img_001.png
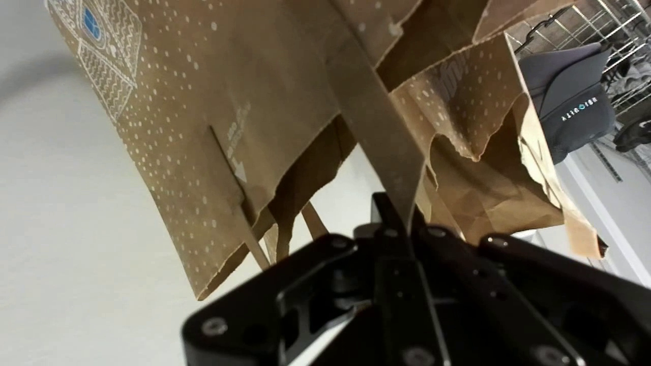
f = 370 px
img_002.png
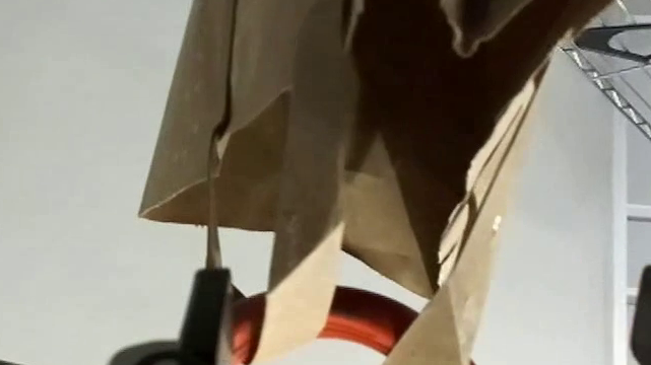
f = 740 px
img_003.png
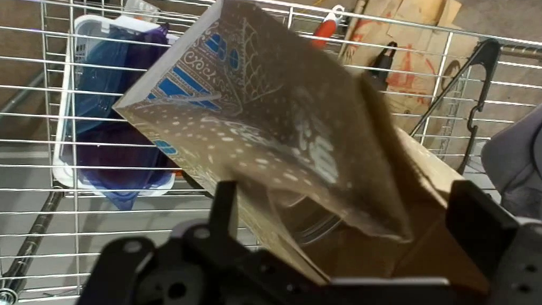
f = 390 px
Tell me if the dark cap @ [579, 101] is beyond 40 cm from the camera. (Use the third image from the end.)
yep
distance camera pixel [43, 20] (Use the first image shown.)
56.8 cm
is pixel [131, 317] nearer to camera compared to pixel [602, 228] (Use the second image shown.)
yep
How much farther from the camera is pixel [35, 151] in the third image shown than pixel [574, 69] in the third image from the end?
64.6 cm
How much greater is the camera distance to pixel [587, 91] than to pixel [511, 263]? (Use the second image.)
17.5 cm
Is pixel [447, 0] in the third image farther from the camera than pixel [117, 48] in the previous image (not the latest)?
yep
